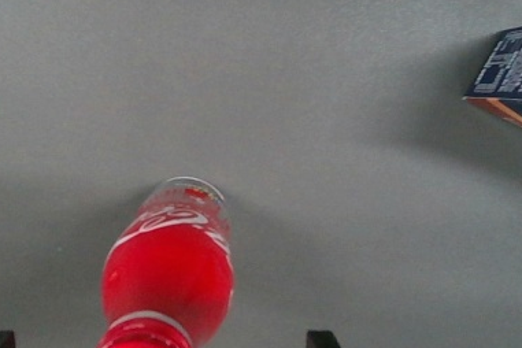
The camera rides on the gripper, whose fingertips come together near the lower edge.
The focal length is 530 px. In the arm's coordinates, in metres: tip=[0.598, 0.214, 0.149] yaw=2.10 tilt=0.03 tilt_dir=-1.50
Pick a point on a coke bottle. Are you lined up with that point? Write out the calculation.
Coke bottle: pixel (162, 306)
Where the gripper would land: (155, 343)
Error right in the image ~ 0.001 m
Error up in the image ~ 0.009 m
Image right, in the arm's axes = (cos(yaw), sin(yaw)) = (cos(2.10), sin(2.10)) = (-0.505, 0.863)
Image up, in the arm's axes = (-sin(yaw), cos(yaw)) = (-0.863, -0.505)
Move = error right * image right + error up * image up = 0.001 * (-0.505, 0.863) + 0.009 * (-0.863, -0.505) = (-0.008, -0.004) m
Goal = tip + move = (0.598, 0.214) + (-0.008, -0.004) = (0.590, 0.210) m
Length of the move = sqrt((-0.008)**2 + (-0.004)**2) = 0.009 m
Lined up (within 0.02 m)? 0.009 < 0.02, so yes
